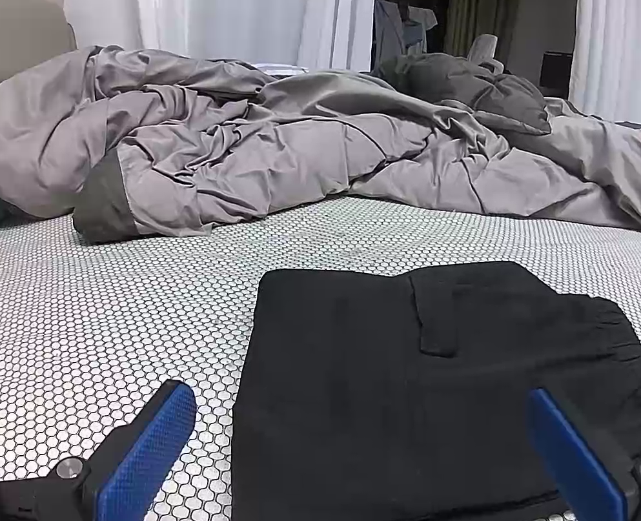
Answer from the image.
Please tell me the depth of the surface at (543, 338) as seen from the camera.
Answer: 32.2 cm, roughly.
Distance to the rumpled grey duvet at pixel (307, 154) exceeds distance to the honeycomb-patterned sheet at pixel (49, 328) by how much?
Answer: Depth difference is 33.4 cm.
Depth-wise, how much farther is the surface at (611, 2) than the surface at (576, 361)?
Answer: 123.8 cm, approximately.
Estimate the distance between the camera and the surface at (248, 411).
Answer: Roughly 24.9 cm.
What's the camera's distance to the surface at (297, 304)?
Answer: Roughly 36.2 cm.
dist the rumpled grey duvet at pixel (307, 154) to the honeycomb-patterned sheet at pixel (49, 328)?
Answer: Around 47.5 cm, point to point.
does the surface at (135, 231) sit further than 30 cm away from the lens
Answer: Yes
